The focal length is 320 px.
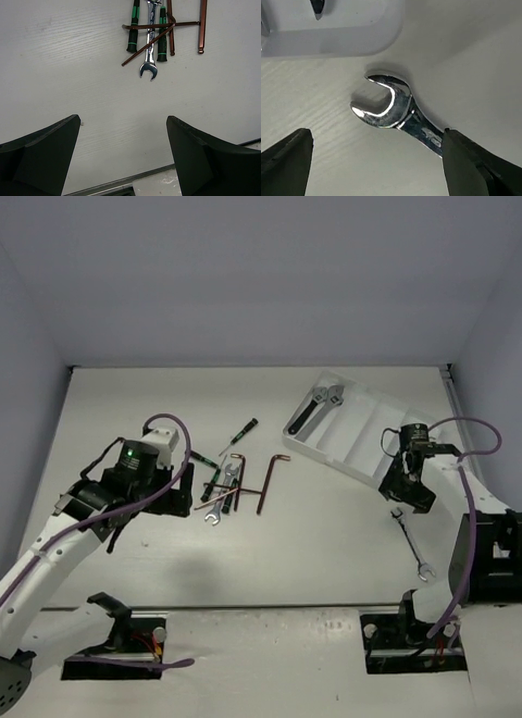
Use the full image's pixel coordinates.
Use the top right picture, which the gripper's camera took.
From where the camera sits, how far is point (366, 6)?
156 millimetres

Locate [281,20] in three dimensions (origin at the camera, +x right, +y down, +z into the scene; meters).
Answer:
(-0.054, -0.038, 0.155)

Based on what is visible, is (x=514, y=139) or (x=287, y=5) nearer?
(x=287, y=5)

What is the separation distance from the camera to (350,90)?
7.06 inches

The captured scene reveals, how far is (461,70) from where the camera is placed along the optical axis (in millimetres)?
179

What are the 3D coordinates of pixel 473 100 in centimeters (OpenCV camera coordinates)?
(4.7, 0.1, 18.9)

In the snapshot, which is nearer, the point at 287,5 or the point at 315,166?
the point at 287,5

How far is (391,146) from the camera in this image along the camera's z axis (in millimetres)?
200

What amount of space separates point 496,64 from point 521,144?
6.1 cm

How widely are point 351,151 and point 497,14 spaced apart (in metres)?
0.11

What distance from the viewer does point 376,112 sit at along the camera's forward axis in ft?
0.60

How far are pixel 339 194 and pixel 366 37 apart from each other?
0.11 metres

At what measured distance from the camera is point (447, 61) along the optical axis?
0.18 metres

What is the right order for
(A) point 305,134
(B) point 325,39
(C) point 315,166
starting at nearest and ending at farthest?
(A) point 305,134 < (B) point 325,39 < (C) point 315,166

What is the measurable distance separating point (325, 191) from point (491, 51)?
5.34 inches

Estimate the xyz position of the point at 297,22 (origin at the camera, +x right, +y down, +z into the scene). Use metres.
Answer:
(-0.046, -0.037, 0.156)

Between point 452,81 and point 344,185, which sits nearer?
point 452,81

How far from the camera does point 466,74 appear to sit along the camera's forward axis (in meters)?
0.18

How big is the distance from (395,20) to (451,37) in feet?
0.10

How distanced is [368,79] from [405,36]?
30 millimetres

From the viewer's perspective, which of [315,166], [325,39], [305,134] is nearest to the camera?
[305,134]

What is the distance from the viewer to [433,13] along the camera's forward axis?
6.41 inches

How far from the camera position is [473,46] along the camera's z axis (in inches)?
6.81
